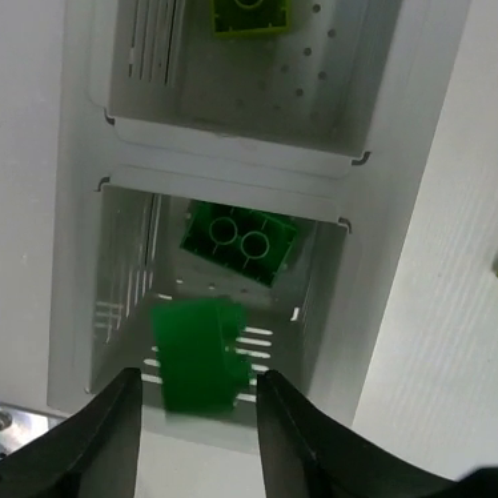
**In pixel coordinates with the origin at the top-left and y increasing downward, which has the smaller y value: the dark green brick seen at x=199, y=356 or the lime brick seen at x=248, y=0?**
the lime brick

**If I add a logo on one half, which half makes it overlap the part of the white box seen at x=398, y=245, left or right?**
right

